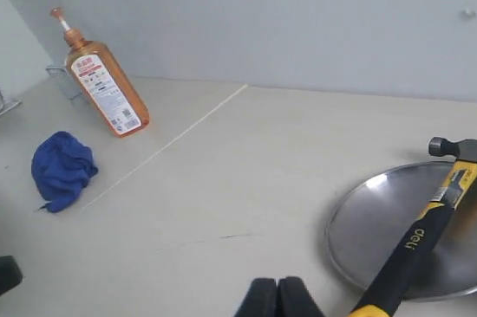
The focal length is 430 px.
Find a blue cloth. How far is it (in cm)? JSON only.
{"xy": [62, 165], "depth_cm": 86.2}
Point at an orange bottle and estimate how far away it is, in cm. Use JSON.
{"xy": [92, 64], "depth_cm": 91.7}
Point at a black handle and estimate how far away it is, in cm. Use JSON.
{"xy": [408, 259], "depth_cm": 39.4}
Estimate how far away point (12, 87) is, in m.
1.847
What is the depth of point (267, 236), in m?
0.547
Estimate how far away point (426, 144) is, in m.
0.580
